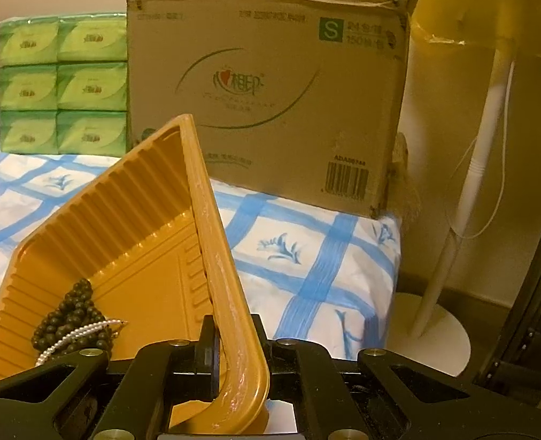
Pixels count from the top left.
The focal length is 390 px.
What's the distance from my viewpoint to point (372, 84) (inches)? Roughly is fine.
Estimated at 17 inches.
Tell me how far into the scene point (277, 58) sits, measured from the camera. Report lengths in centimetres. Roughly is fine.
Depth: 47 centimetres.
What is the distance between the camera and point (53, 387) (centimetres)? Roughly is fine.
Looks like 7 centimetres.
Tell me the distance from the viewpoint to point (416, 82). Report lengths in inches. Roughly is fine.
Depth: 35 inches.
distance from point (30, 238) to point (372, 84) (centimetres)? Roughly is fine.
That's roughly 40 centimetres.
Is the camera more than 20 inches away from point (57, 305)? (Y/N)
N
